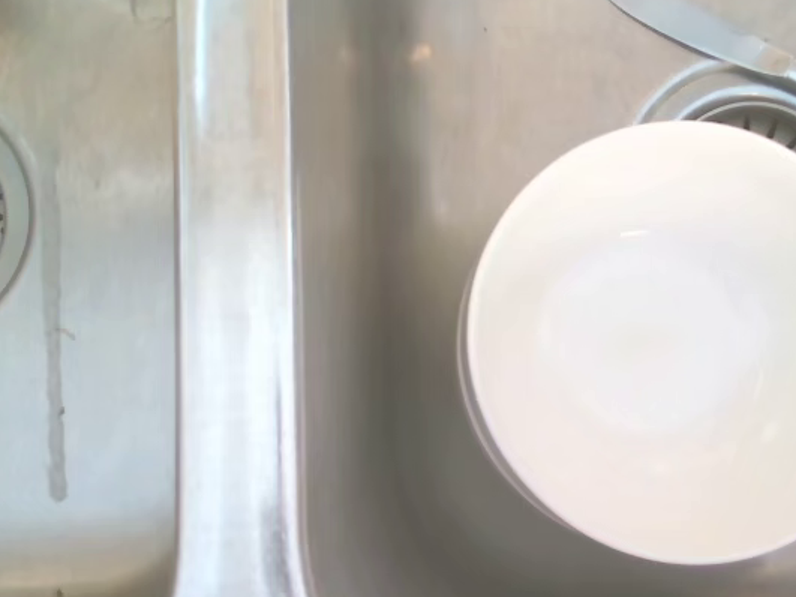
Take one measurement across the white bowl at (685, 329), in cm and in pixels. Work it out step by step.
Real size ~ 15.3 cm
Edge pixels: (684, 123), (684, 563)
Size in pixels = 563 - 123 = 440 px
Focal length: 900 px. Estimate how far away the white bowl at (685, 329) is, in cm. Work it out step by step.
Depth = focal length * real size / size in pixels = 900 * 15.3 / 440 = 31.3 cm
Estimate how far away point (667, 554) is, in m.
0.314
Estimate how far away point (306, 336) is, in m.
0.231
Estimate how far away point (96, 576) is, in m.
0.411
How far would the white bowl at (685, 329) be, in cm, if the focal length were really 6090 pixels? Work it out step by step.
Depth = focal length * real size / size in pixels = 6090 * 15.3 / 440 = 211.8 cm
